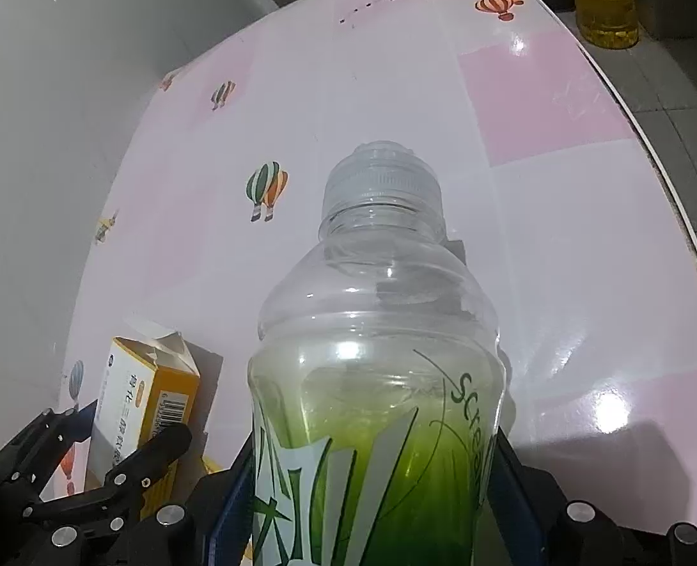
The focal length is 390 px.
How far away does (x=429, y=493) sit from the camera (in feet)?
0.24

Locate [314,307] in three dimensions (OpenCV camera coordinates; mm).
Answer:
(-9, 6, 99)

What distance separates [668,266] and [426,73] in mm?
179

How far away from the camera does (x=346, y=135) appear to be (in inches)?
9.12

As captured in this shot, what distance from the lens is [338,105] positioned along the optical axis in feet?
0.83

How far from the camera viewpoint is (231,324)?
22.1 cm

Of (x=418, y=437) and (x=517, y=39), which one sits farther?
(x=517, y=39)

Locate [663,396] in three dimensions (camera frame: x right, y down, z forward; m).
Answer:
(0.102, 0.033, 0.093)

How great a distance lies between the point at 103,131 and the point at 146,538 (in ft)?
2.23

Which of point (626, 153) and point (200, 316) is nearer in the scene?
point (626, 153)

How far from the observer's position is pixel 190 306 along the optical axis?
25.5 centimetres

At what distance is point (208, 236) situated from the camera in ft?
0.90

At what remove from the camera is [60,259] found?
17.66 inches

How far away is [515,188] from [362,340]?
11.0 cm

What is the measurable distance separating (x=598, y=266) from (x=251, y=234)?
196 millimetres

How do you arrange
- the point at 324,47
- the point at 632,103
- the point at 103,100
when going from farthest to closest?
the point at 632,103, the point at 103,100, the point at 324,47

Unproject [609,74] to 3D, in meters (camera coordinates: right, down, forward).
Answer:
(0.576, -0.508, 0.660)

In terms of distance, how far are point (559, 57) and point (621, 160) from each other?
3.29 inches

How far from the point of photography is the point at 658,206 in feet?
0.38

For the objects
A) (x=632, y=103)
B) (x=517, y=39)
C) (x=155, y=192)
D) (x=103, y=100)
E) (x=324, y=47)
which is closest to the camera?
(x=517, y=39)

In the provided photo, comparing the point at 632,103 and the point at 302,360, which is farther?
the point at 632,103

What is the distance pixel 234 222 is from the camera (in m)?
0.26
